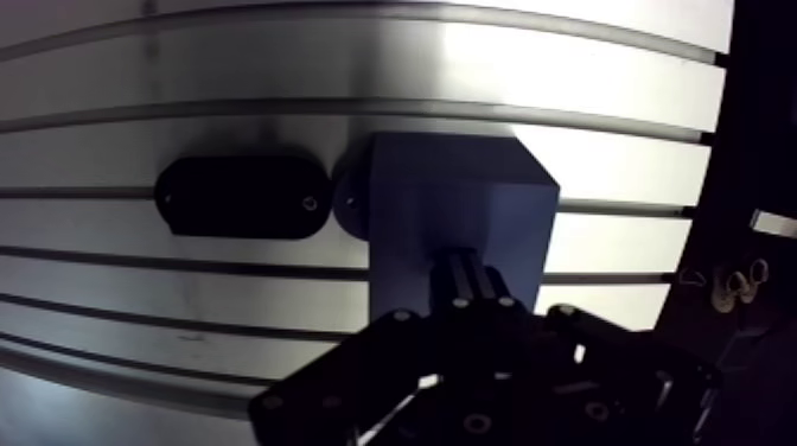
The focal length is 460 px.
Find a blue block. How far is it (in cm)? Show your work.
Position in the image: (463, 189)
Edge pixels: (369, 225), (552, 225)
Size in pixels = 552 - 369 = 183 px
Physical size ≈ 7.3 cm
Depth = focal length × physical size / size in pixels = 460 × 7.3 / 183 = 18.3 cm
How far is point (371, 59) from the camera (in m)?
0.21
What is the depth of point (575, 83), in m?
0.21
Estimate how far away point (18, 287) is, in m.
0.29
